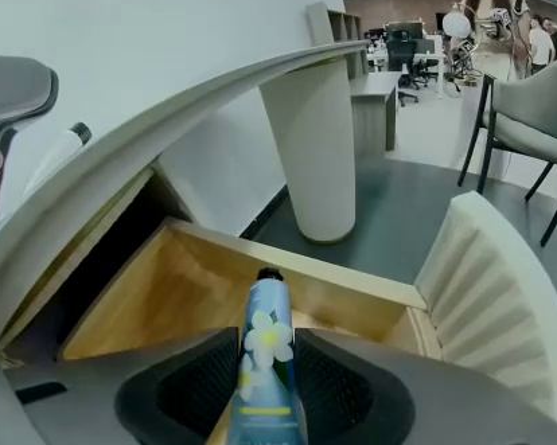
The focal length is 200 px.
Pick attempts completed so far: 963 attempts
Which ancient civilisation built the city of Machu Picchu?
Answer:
The Inca civilisation built Machu Picchu.
The surface at 388,144 and the round white table leg at 319,144: which of them is farther from the lens? Tell me briefly.
Answer:
The surface at 388,144 sits farther back.
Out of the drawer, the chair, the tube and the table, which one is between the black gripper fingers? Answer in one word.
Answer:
Tube
What distance is the open wooden drawer at 158,292 from the camera at (inches)? Tell me briefly.
Answer:
Its depth is about 9.6 inches.
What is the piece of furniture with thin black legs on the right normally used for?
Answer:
It is normally used for sitting on.
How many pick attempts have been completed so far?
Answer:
963 attempts
Is the white flower at 269,339 out past 2 inches from the camera? Reply YES or NO.
Answer:
YES.
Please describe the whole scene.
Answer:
A gripper with black fingers holds a blue tube with a flower print in front of an open wooden drawer. A white table with a thick round leg stands over a dark floor, and a grey chair is to the right. In the background there are desks, office chairs and part of a person in a white top.
